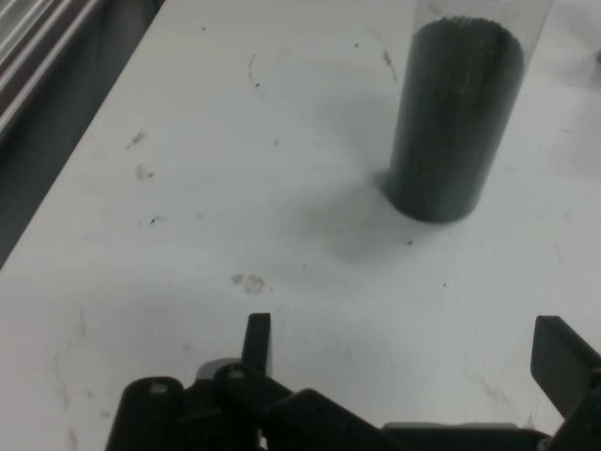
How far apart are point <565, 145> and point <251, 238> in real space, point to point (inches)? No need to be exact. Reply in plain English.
That's roughly 10 inches.
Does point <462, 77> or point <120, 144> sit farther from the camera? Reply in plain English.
Point <120, 144> is further away.
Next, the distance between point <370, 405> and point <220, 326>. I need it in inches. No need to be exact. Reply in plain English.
Best guess: 4 inches.
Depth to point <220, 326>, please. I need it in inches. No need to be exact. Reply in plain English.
The camera is 14 inches from point <220, 326>.
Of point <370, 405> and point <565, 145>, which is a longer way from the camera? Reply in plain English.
Looks like point <565, 145>.
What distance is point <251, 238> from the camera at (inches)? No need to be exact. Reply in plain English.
Depth: 15 inches.
